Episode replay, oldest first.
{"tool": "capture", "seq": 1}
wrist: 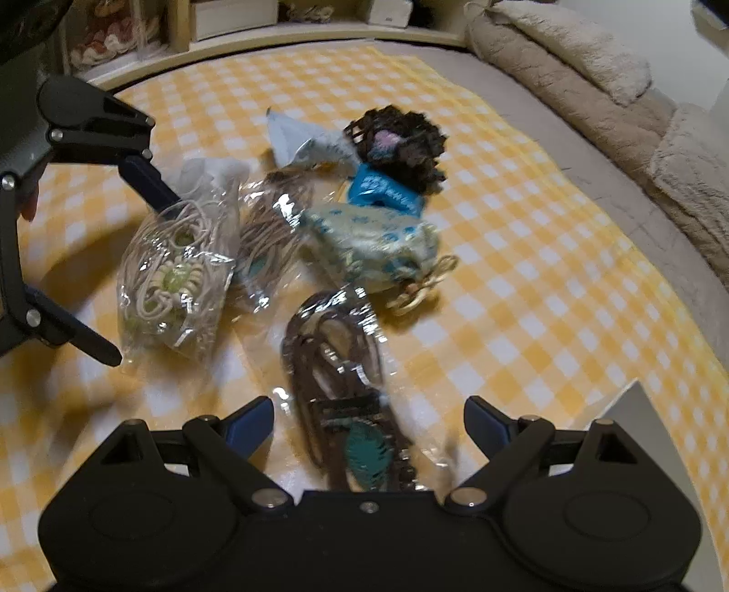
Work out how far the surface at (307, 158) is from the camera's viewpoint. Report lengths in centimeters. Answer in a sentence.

In camera coordinates, the surface at (307, 158) has a depth of 24.3 cm.

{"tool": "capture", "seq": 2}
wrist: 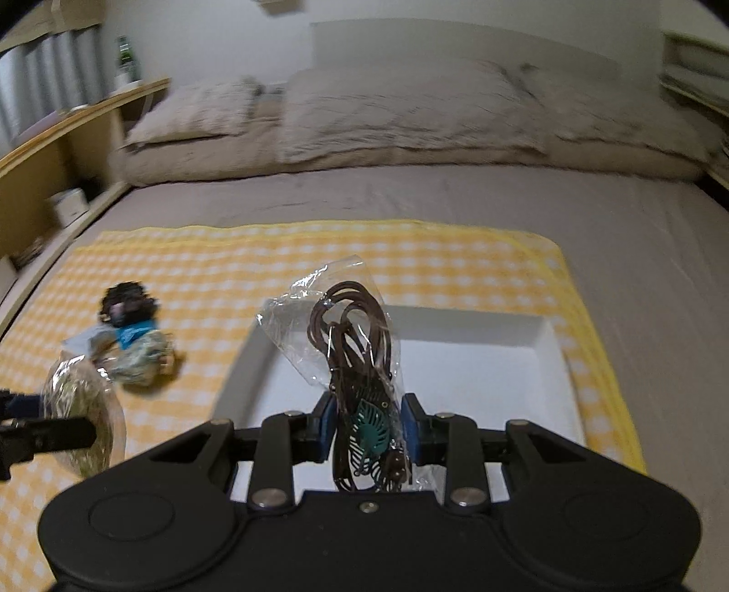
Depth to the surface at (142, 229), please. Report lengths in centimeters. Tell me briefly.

The surface at (142, 229) sits 59.5 cm from the camera.

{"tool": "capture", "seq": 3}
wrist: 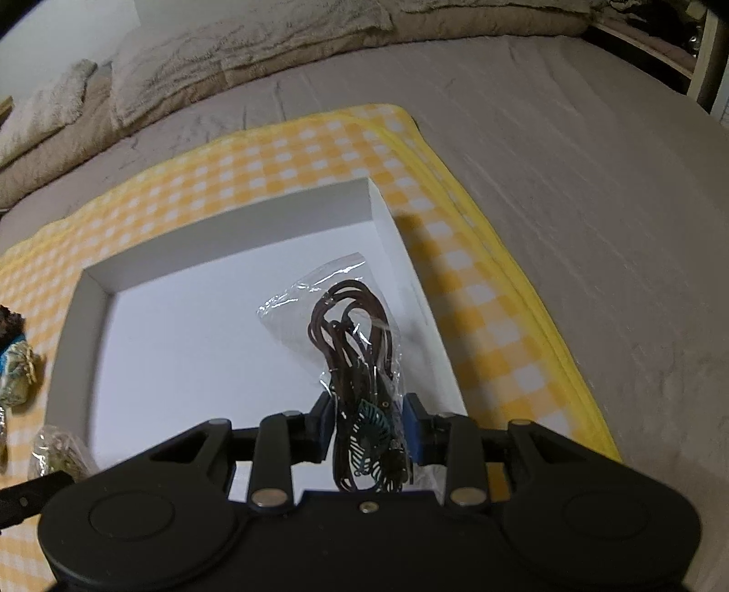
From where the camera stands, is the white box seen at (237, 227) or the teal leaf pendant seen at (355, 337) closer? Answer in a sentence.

Of the white box seen at (237, 227) and the teal leaf pendant seen at (355, 337), the camera is closer to the teal leaf pendant.

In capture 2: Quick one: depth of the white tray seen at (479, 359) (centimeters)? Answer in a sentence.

The camera depth at the white tray seen at (479, 359) is 35.5 cm.

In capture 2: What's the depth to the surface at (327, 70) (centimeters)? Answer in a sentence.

As far as I can tell, the surface at (327, 70) is 82.0 cm from the camera.

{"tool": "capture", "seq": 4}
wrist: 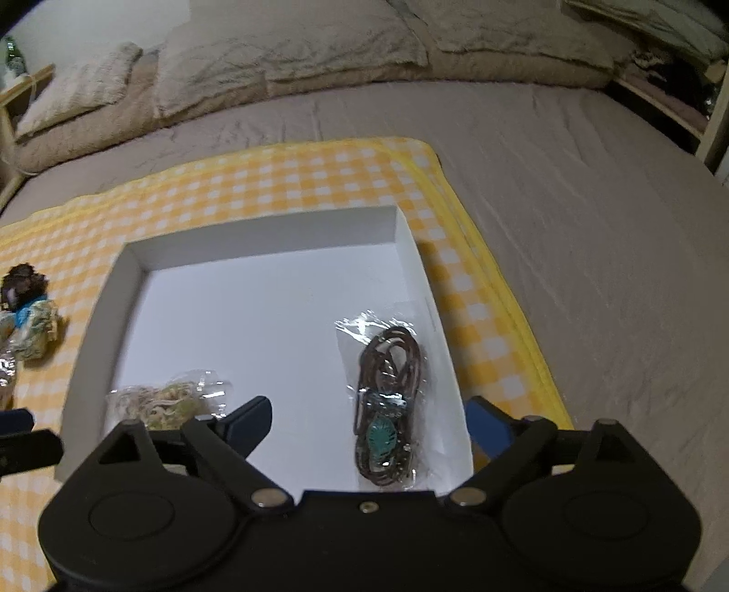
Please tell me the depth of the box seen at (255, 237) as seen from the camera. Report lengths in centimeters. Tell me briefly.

The box seen at (255, 237) sits 33.2 cm from the camera.

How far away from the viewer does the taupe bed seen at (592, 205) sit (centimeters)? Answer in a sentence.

The distance from the camera to the taupe bed seen at (592, 205) is 41.9 cm.

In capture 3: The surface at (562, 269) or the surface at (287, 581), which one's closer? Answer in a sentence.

For the surface at (287, 581) versus the surface at (562, 269), closer to the camera is the surface at (287, 581).

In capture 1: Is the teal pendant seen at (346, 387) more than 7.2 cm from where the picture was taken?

Yes

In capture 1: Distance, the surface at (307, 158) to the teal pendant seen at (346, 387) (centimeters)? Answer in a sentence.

The vector from the surface at (307, 158) to the teal pendant seen at (346, 387) has a length of 18.6 cm.

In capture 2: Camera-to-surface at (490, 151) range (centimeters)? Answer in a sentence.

The distance from the camera to the surface at (490, 151) is 74.8 cm.

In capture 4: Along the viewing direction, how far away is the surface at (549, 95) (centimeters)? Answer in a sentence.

From the lens, the surface at (549, 95) is about 69.7 cm away.

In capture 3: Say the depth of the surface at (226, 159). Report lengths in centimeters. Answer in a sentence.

Seen from the camera, the surface at (226, 159) lies at a depth of 39.7 cm.

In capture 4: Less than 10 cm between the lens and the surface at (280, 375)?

No

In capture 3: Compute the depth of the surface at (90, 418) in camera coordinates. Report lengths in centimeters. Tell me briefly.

The camera depth at the surface at (90, 418) is 22.0 cm.

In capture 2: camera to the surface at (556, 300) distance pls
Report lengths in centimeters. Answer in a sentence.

Along the camera's viewing axis, the surface at (556, 300) is 41.9 cm out.

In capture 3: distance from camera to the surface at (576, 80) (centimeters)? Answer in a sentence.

The estimated depth of the surface at (576, 80) from the camera is 48.1 cm.

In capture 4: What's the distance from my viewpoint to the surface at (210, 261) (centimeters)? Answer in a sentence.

From where the picture was taken, the surface at (210, 261) is about 34.3 cm away.

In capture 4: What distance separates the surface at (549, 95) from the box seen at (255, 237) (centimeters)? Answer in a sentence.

From the surface at (549, 95) to the box seen at (255, 237) it is 88.4 cm.

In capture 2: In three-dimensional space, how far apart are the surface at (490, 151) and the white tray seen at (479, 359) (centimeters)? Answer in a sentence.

The estimated distance from the white tray seen at (479, 359) to the surface at (490, 151) is 63.3 cm.

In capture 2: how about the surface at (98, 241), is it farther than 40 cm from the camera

Yes

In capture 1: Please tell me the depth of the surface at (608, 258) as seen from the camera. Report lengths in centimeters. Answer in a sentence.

From the lens, the surface at (608, 258) is about 29.5 cm away.

